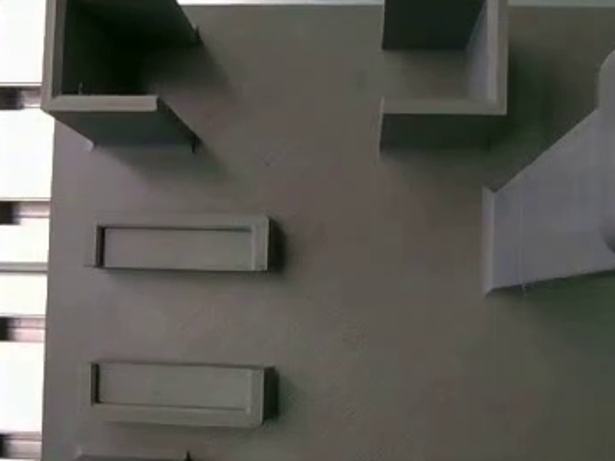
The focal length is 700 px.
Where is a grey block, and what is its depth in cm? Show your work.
Pixel: (158, 241)
Edge pixels: (93, 239), (268, 243)
Span in the image = √((268 - 93)² + (243 - 239)²) = 175 px
Physical span ≈ 5.5 cm
Depth = focal length · physical span / span in the image = 700 · 5.5 / 175 = 22.0 cm
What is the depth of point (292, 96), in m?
0.223
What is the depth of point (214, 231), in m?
0.214
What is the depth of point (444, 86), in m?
0.220
